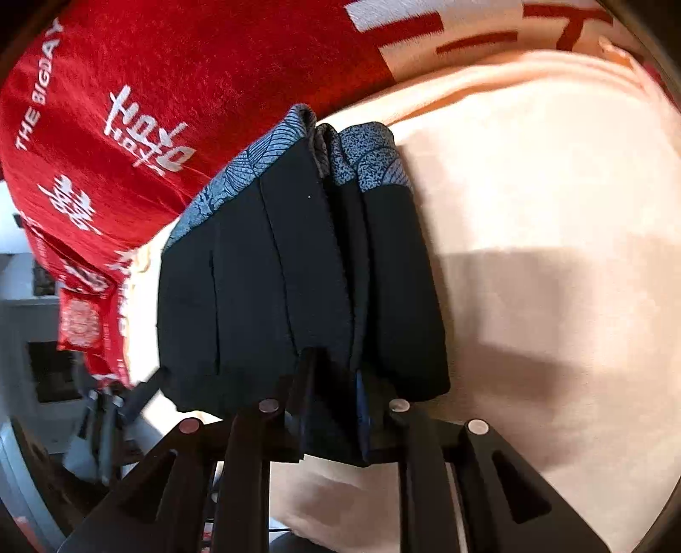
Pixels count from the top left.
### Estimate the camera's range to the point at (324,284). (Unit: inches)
4.6in

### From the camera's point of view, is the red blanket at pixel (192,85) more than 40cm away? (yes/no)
no

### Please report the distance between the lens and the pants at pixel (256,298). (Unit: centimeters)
14.5cm

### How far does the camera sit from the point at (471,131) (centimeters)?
14.0cm

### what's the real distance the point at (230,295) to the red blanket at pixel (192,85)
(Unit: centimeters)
18.6cm

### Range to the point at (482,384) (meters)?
0.131m

